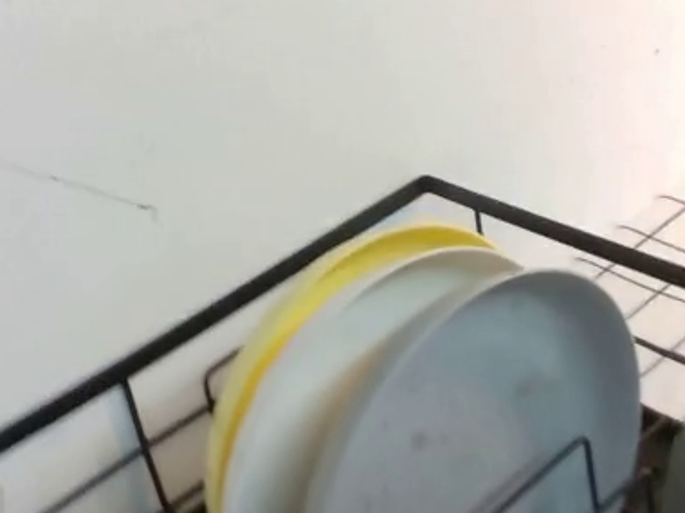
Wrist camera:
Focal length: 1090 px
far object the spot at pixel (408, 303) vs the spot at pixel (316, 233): The spot at pixel (316, 233).
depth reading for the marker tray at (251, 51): Not in frame.
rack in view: Y.
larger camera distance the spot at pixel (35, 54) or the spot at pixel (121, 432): The spot at pixel (121, 432).
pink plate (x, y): Not in frame.
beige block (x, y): Not in frame.
